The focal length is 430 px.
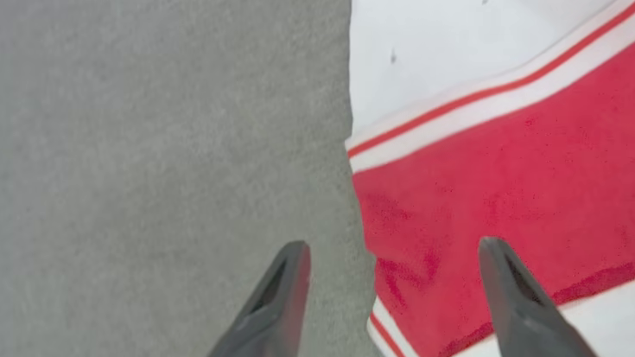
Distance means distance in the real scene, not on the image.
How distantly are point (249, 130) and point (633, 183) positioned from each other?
0.625 ft

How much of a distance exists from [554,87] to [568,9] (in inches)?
1.57

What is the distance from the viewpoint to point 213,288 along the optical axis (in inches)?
9.01

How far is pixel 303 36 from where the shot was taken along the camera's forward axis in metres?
0.227

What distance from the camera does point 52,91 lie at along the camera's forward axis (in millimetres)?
278

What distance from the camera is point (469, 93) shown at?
194 mm

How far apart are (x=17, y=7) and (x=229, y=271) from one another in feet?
0.742

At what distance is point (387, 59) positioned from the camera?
0.209 metres

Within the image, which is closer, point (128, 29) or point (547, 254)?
point (547, 254)

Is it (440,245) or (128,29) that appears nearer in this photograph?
(440,245)

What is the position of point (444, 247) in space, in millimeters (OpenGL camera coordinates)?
(59, -33, -191)

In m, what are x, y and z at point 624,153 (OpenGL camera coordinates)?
(0.137, 0.012, -0.168)

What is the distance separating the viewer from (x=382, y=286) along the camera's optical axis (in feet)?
0.650

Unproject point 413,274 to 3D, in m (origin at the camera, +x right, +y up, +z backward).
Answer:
(0.044, -0.046, -0.193)

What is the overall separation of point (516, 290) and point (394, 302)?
0.411 feet

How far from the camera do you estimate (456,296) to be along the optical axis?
184 millimetres

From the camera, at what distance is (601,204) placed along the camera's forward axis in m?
0.170

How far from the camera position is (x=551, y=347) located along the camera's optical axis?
0.062 meters

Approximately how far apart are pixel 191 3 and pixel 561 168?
0.717 ft

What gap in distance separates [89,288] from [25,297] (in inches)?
1.77

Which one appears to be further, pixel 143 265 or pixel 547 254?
pixel 143 265
